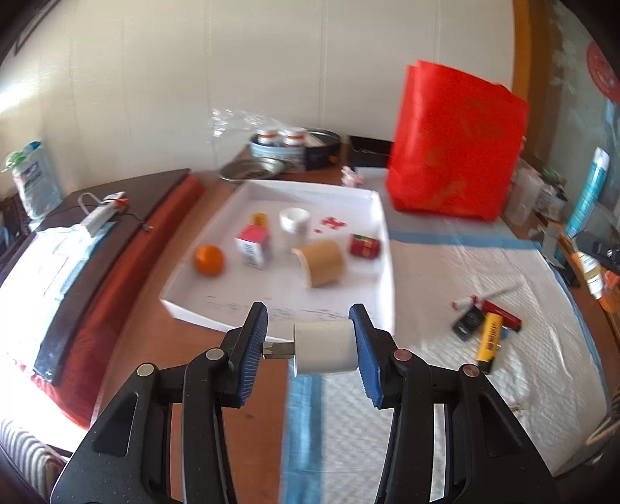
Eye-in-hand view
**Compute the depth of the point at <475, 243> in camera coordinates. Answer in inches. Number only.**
14.8

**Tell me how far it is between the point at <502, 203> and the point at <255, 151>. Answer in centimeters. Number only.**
61.1

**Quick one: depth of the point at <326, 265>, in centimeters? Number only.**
27.4

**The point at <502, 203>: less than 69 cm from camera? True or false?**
True.

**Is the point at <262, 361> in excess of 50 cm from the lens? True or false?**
False.

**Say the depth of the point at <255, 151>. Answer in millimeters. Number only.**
572

